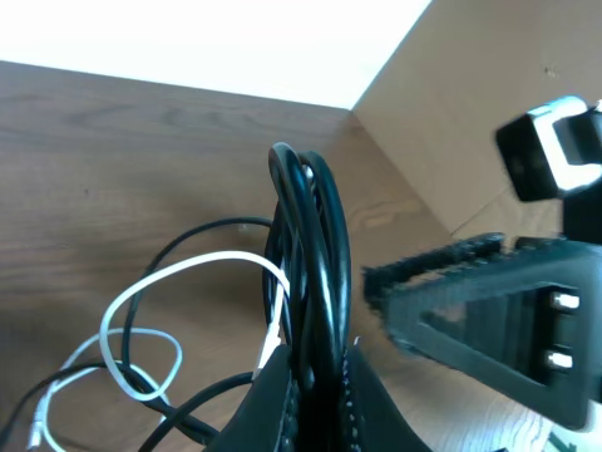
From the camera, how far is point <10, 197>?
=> approximately 420 millimetres
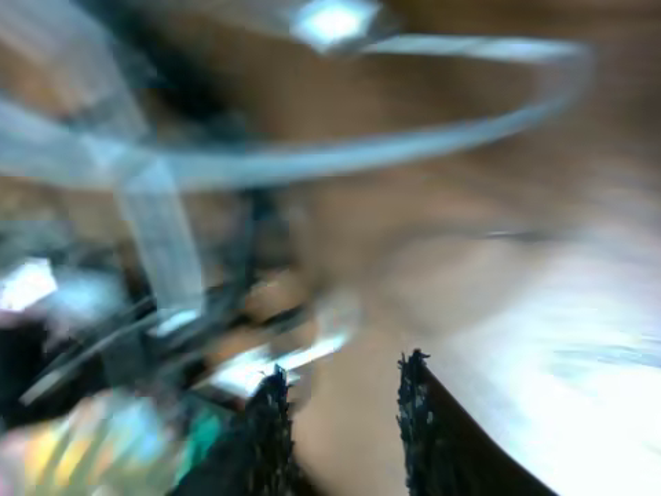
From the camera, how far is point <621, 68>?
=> approximately 134 millimetres
